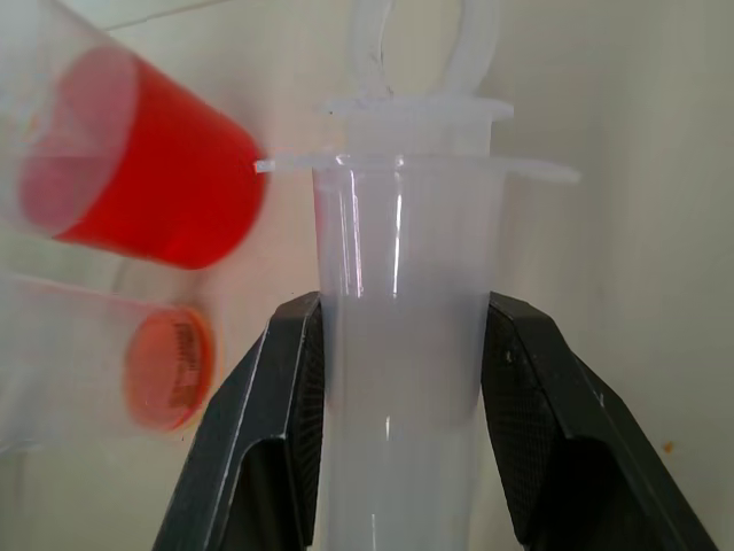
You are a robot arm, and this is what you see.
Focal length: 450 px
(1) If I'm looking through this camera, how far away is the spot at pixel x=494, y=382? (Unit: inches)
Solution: About 3 in.
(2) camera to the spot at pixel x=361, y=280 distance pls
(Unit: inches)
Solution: About 3 in.
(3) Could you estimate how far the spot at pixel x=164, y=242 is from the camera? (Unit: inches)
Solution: About 8 in.
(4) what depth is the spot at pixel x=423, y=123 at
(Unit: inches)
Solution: About 3 in.
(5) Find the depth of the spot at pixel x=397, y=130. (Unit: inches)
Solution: About 3 in.
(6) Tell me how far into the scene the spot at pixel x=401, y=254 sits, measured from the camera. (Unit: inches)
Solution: About 3 in.
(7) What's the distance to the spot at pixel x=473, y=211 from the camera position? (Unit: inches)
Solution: About 3 in.
